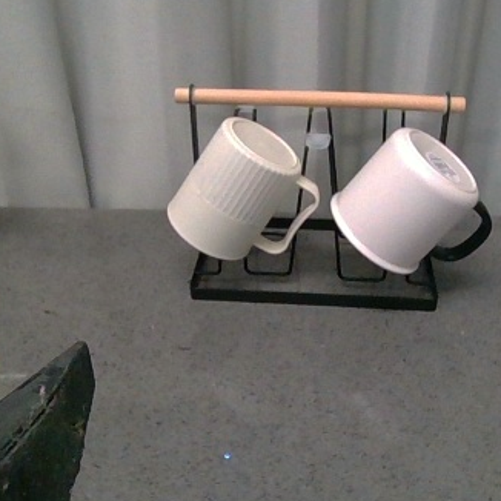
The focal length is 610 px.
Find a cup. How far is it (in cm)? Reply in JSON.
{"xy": [238, 183], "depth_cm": 48.2}
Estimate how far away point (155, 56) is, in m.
0.612
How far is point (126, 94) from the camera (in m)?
0.645
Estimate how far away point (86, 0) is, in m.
0.602
